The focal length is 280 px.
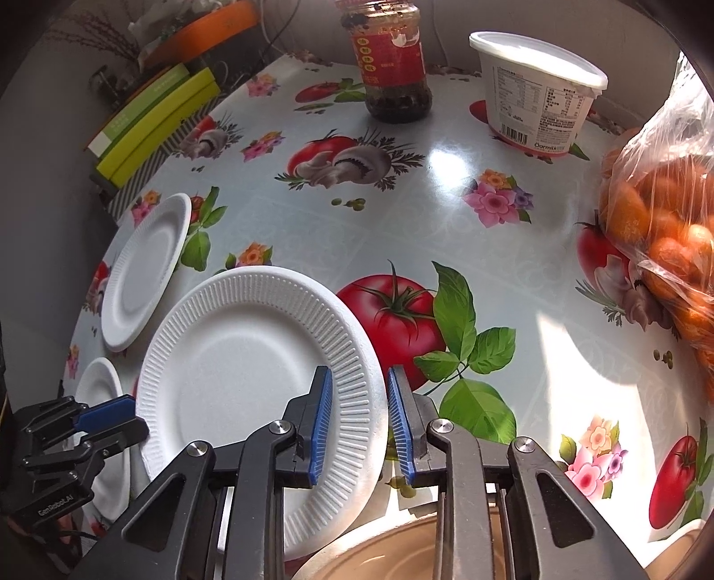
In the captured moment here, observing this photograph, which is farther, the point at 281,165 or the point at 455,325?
the point at 281,165

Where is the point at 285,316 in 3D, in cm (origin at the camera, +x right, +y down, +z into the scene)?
(-4.0, 0.8, 14.9)

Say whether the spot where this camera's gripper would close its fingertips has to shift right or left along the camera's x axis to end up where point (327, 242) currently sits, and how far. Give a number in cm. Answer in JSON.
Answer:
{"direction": "left", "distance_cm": 2.0}

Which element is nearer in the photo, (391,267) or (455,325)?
(455,325)

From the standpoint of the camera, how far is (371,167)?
19.6 centimetres

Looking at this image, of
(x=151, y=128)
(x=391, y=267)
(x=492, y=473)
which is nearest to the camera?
(x=492, y=473)

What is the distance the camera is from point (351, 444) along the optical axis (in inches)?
4.39

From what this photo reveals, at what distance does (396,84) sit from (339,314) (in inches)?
8.06

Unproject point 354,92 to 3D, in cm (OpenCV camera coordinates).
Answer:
(-0.2, -26.7, 27.2)

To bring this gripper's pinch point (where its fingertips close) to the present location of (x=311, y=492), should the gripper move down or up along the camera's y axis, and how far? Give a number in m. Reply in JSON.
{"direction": "down", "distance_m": 0.054}

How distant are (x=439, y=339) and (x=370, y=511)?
9.5cm

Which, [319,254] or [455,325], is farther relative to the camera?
[319,254]

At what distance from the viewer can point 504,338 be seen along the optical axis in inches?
4.93

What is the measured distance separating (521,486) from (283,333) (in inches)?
5.27

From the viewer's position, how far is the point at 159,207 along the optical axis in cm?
24.5

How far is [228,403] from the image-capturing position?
142mm

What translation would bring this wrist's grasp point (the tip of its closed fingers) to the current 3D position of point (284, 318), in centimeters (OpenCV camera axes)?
(-4.1, -2.8, 2.0)

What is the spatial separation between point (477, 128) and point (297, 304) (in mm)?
219

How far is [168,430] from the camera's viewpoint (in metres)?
0.138

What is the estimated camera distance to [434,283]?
14.6 centimetres

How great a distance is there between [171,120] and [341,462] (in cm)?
56.8

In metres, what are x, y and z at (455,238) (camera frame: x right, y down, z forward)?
(0.060, -0.039, 0.154)

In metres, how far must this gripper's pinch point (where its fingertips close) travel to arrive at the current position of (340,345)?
0.018

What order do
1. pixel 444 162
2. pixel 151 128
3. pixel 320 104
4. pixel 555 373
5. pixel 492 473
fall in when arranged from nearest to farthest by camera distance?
pixel 492 473 < pixel 555 373 < pixel 444 162 < pixel 320 104 < pixel 151 128

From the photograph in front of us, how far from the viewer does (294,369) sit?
0.142 metres

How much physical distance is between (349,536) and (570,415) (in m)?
0.118

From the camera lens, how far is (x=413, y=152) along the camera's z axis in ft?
0.636
